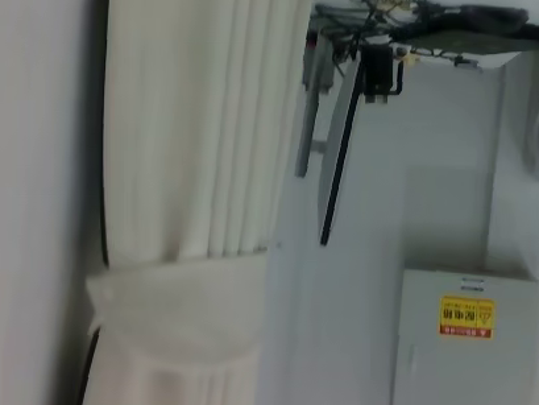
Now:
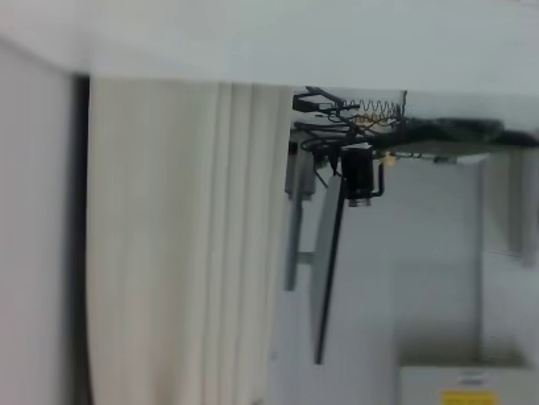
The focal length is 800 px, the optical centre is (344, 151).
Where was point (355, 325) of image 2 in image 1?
[363, 225]
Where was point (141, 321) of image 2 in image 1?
[154, 151]
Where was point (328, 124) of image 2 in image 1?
[350, 7]
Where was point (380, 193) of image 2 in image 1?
[397, 91]
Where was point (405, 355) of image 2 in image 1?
[410, 258]
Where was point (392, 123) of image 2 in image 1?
[414, 9]
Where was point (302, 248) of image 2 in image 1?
[315, 137]
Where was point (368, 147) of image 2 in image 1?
[388, 40]
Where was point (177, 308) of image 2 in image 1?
[189, 142]
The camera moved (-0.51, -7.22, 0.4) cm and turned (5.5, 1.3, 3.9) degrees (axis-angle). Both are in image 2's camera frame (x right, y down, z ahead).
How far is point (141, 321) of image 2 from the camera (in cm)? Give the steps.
Same point in image 1: (154, 151)
Lens distortion: small
Without the rotation = (154, 151) rotated by (-5.5, -1.3, -3.9) degrees = (137, 242)
Disparity in y = 242 - 321 = -79 px
Pixels from centre = 242 - 151 = 91 px
Depth = (focal length × move down - pixels from centre × move ahead) / disparity = (800 × (-7.22) - 91 × 0.4) / (-79) = (-5776 - 36.4) / (-79) = -5812.4 / (-79) = 73.6 cm
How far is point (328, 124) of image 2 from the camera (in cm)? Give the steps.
Same point in image 1: (350, 7)
Lens distortion: small
Without the rotation = (350, 7) rotated by (-5.5, -1.3, -3.9) degrees = (325, 86)
Disparity in y = 86 - 124 = -38 px
Pixels from centre = 86 - 151 = -65 px
Depth = (focal length × move down - pixels from centre × move ahead) / disparity = (800 × (-7.22) - (-65) × 0.4) / (-38) = (-5776 - (-26)) / (-38) = -5750 / (-38) = 151.3 cm
